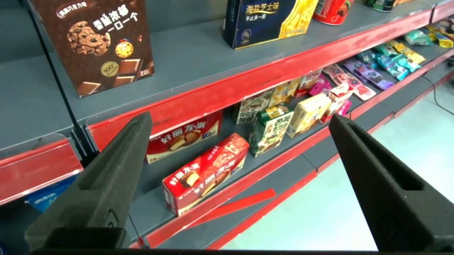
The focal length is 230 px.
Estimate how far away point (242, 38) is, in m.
0.364
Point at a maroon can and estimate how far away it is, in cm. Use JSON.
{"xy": [328, 14], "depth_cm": 42.9}
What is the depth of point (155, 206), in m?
0.642
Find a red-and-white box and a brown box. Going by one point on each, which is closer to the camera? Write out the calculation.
Red-and-white box: pixel (194, 180), depth ≈ 59.4 cm
Brown box: pixel (96, 28), depth ≈ 22.8 cm
Depths: 22.8 < 59.4
Answer: brown box
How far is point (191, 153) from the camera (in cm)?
76.4
